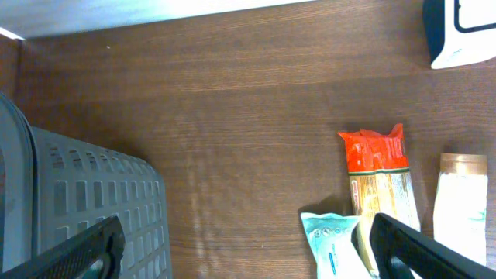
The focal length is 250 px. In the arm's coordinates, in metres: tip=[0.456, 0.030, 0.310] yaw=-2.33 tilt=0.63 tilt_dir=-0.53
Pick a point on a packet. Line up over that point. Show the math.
Packet: pixel (376, 156)
Where the gripper would land: (281, 192)
Gap right in the image ≈ 0.134 m
Gap up in the image ≈ 0.053 m
Image right, in the arm's axes = (cos(yaw), sin(yaw)) = (cos(-2.33), sin(-2.33)) = (-0.688, -0.725)
Image up, in the arm's axes = (-sin(yaw), cos(yaw)) = (0.725, -0.688)
Move = gap right × image right + gap up × image up = 0.134 × (-0.688, -0.725) + 0.053 × (0.725, -0.688) = (-0.054, -0.134) m
New position = tip + move = (0.456, 0.030) + (-0.054, -0.134) = (0.402, -0.104) m
Distance to move = √((-0.054)² + (-0.134)²) = 0.144 m
Already lined up (within 0.02 m)? 0.144 ≥ 0.02, so no
